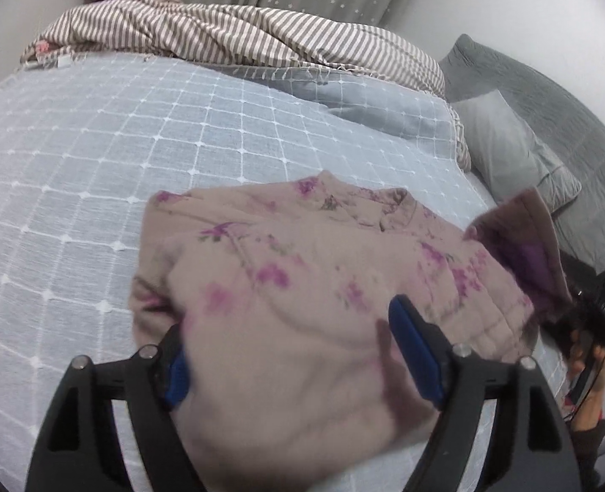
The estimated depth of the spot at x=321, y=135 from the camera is 20.8 inches.
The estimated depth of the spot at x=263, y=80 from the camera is 23.4 inches.
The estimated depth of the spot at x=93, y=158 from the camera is 10.2 inches.
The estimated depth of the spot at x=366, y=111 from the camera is 25.4 inches.
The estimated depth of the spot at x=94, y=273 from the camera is 7.4 inches.
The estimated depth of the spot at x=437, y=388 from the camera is 2.5 inches.
